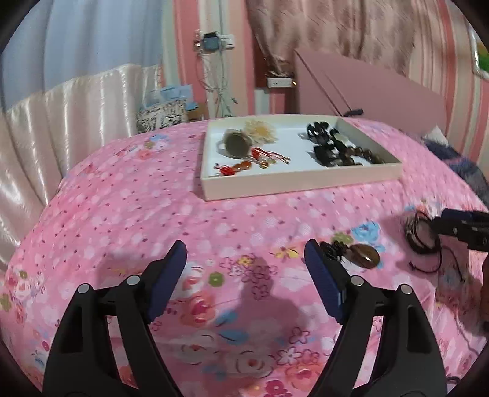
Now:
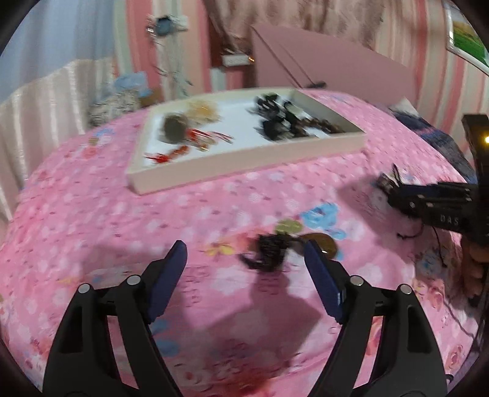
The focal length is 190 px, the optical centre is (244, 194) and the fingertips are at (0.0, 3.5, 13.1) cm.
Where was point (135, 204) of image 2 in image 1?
[203, 208]
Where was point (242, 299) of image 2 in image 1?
[306, 294]
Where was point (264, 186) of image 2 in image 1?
[320, 204]
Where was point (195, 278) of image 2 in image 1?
[265, 275]
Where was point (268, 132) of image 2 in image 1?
[321, 157]
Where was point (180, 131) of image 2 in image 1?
[244, 148]
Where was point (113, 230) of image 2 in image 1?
[180, 229]
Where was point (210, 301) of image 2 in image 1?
[277, 296]
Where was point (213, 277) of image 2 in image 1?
[281, 275]
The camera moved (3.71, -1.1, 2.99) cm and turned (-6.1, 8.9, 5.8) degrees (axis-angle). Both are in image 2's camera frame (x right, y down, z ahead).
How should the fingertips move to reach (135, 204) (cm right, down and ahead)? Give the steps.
Same point in image 1: (203, 208)
Lens distortion: too large to triangulate
Depth by eye ≈ 18.5 cm
Right of the camera ≈ -12.0 cm
Down from the camera ≈ 1.0 cm
Offset = (right, down, depth) − fingertips = (-12.0, 1.0, 18.5) − (0.0, 3.5, 13.1) = (-12.0, -2.5, 5.4) cm
Would closing now pinch that exact spot? no
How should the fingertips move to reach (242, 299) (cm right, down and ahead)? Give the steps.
Same point in image 1: (306, 294)
Lens distortion: too large to triangulate
Depth by eye ≈ 11.8 cm
Right of the camera ≈ -0.1 cm
Down from the camera ≈ 7.3 cm
Offset = (right, down, depth) − fingertips = (-0.1, 7.3, 11.8) − (0.0, 3.5, 13.1) = (-0.1, 3.8, -1.3) cm
Would closing now pinch that exact spot? no
